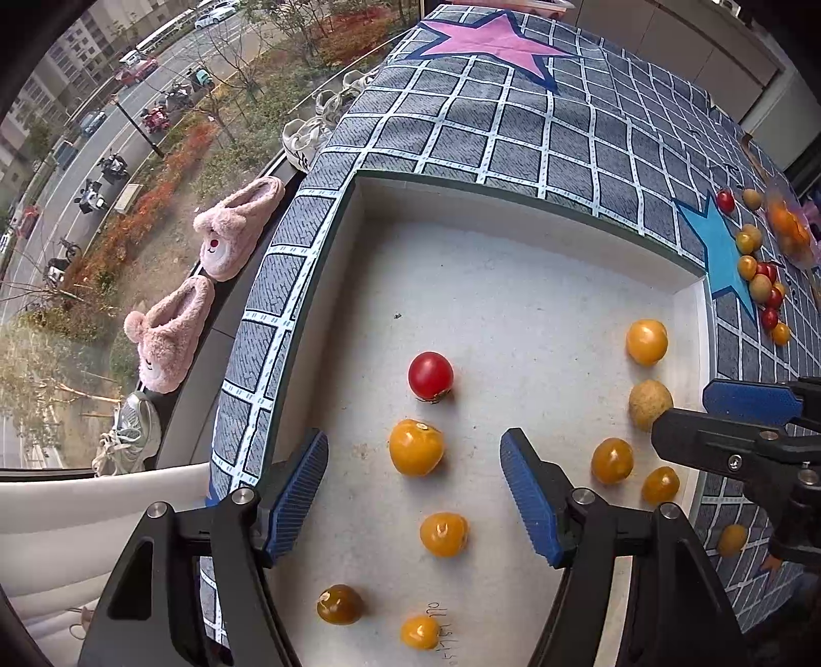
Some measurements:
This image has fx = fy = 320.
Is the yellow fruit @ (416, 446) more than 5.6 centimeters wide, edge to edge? no
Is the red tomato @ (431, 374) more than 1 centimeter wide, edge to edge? yes
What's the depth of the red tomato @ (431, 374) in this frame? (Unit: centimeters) roughly 13.4 centimeters
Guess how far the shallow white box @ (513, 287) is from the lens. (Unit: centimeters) roughly 16.0 centimeters
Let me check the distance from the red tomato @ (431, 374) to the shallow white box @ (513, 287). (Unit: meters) roughly 0.068 meters
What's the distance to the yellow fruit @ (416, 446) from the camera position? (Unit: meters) roughly 0.124 meters
